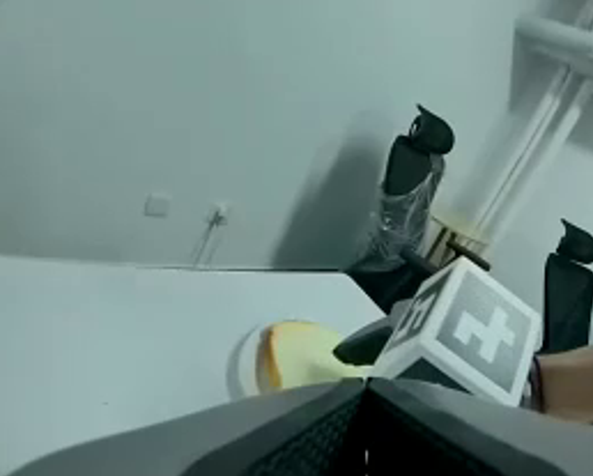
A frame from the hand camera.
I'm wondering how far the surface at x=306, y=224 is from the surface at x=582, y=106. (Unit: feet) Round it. 6
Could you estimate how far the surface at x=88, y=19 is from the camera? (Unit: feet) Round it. 3
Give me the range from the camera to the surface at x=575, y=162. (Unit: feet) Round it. 6
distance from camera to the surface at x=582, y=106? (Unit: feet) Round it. 5
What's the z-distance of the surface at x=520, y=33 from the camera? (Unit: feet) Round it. 6
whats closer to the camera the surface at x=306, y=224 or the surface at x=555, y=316 surface at x=555, y=316
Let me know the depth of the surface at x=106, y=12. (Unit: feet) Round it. 3
